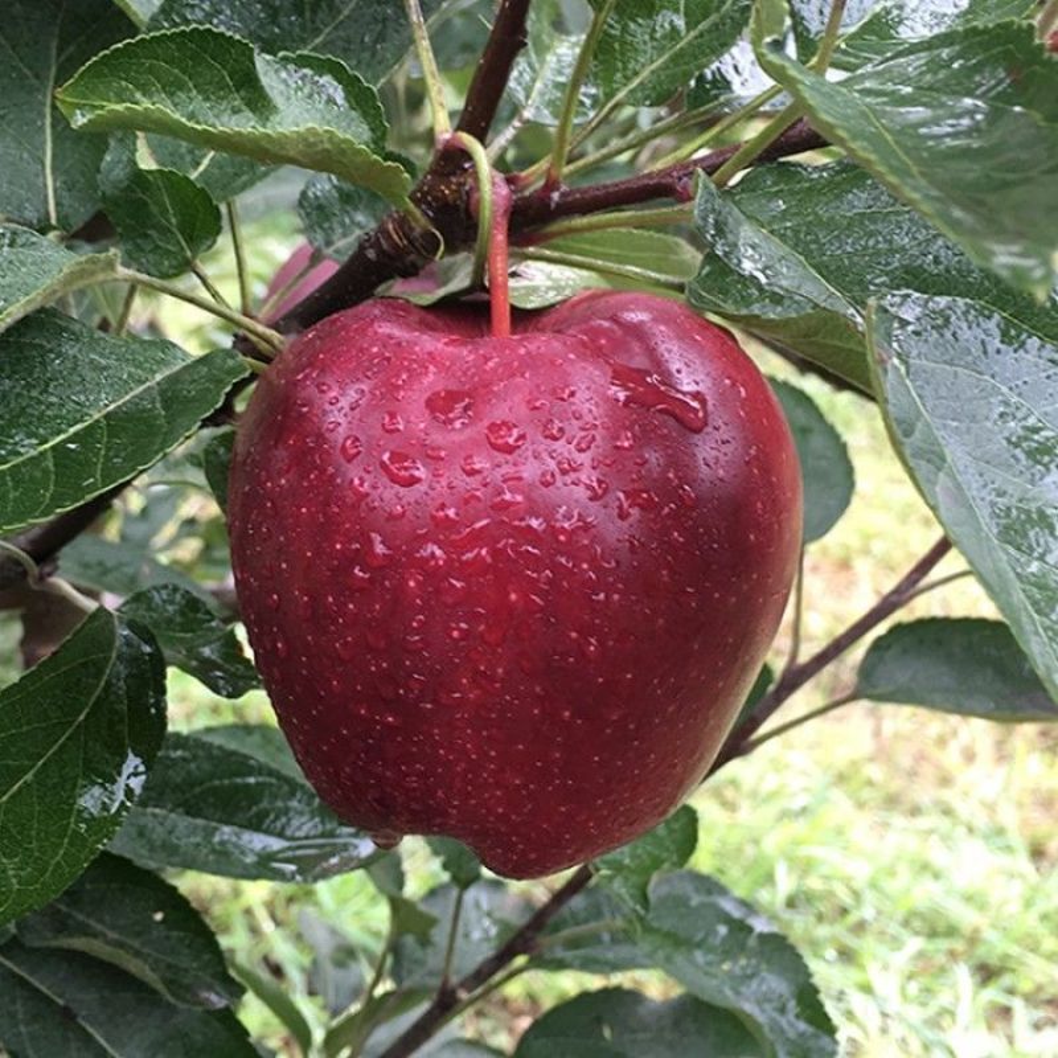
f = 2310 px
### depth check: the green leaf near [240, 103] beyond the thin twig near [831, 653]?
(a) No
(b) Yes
a

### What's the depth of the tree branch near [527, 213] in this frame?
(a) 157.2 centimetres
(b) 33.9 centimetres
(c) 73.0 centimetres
b

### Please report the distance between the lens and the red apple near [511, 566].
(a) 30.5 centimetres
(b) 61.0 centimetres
a

